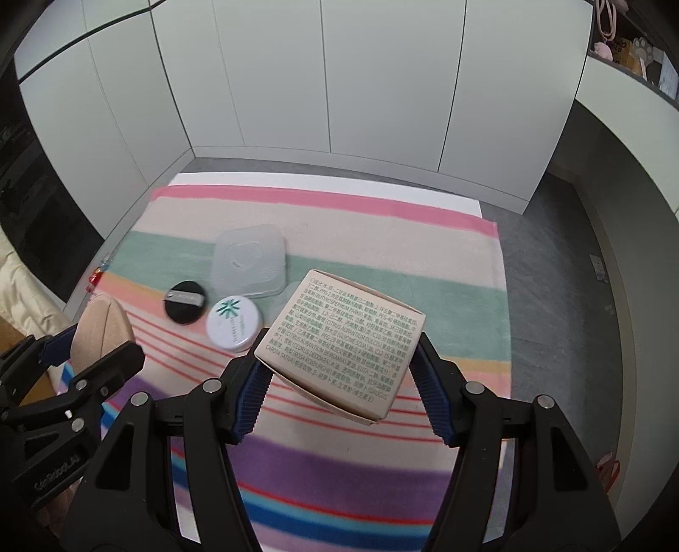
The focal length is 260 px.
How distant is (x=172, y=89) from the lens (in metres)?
0.933

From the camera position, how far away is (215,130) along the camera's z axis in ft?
3.711

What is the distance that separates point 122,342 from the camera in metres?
0.109

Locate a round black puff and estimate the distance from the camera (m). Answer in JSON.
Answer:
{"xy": [184, 301], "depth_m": 0.248}

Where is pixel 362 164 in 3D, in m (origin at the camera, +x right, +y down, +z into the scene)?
(0.097, -0.454, 1.086)

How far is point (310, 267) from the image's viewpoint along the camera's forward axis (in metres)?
0.284

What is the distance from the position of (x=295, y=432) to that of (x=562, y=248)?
4.084ft

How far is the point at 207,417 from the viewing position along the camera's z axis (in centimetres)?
5.8

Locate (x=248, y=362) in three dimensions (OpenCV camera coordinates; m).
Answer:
(-0.033, 0.034, 0.086)

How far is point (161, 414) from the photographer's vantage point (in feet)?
0.193

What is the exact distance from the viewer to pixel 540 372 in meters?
0.591

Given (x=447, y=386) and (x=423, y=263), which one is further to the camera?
(x=423, y=263)

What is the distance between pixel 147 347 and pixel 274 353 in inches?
9.93

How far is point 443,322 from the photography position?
24.1cm

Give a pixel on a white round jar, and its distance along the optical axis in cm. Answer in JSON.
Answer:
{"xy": [233, 323], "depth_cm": 23.2}

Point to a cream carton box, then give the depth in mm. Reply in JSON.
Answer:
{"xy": [343, 347], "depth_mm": 87}

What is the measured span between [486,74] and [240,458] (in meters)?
1.059

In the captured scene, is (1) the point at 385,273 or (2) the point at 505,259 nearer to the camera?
(1) the point at 385,273

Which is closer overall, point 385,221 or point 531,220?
point 385,221

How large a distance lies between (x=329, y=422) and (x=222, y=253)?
205 mm

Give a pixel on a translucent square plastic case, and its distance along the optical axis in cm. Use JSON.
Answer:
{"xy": [249, 258], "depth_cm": 26.4}
